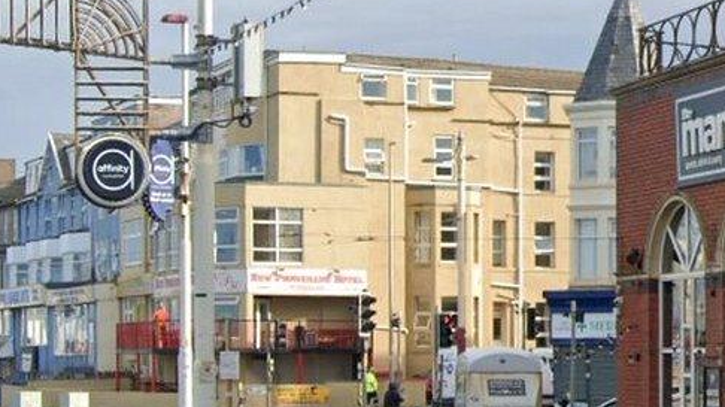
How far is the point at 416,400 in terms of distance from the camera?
2669 inches

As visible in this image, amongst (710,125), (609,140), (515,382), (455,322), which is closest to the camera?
(515,382)

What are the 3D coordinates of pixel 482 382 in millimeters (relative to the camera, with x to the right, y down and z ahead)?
(1276, 1905, 19310)

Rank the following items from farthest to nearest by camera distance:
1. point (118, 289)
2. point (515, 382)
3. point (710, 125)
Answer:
point (118, 289) → point (710, 125) → point (515, 382)

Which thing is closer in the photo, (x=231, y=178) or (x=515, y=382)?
(x=515, y=382)

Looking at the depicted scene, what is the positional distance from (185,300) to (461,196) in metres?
15.2

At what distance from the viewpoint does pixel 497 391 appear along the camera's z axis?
19317 millimetres

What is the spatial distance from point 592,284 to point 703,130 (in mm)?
39646

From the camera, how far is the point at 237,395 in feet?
180

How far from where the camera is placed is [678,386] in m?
26.3

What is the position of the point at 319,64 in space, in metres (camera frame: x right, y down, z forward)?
(-1.64, -5.33, 69.92)

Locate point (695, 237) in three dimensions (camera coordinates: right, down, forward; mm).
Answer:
(4647, 485, 25628)

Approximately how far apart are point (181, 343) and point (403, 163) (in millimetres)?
28555

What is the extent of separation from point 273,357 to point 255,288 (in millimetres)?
2882

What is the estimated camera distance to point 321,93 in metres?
69.9

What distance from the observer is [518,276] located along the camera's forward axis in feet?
237

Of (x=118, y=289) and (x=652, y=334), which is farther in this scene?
(x=118, y=289)

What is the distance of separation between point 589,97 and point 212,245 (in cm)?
4251

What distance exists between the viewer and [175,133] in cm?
2418

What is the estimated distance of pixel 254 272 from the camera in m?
66.8

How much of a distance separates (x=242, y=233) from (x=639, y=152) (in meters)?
41.1

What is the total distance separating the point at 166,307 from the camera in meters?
71.2

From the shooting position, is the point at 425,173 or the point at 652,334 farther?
the point at 425,173
